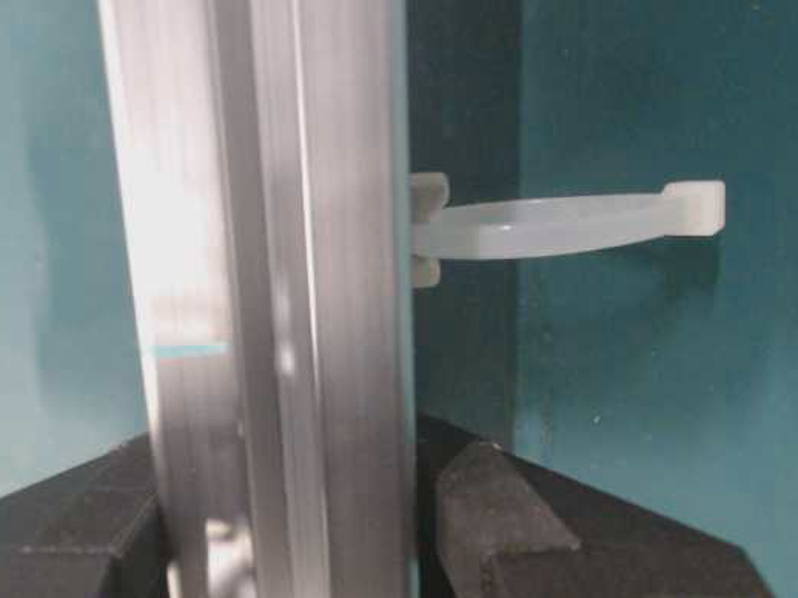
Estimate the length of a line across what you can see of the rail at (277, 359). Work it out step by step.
Real size ~ 3.2 cm
Edges: (143, 363), (411, 356)
Size in pixels = sqrt((411 - 143)**2 + (363 - 356)**2) = 268 px
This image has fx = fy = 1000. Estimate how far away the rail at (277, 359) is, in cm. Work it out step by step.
Depth = focal length * real size / size in pixels = 1000 * 3.2 / 268 = 11.9 cm
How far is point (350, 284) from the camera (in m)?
0.117
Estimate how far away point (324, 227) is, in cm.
11.5
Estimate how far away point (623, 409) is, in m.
0.175
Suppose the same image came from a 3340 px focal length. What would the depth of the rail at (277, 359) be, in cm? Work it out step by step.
Depth = focal length * real size / size in pixels = 3340 * 3.2 / 268 = 39.9 cm
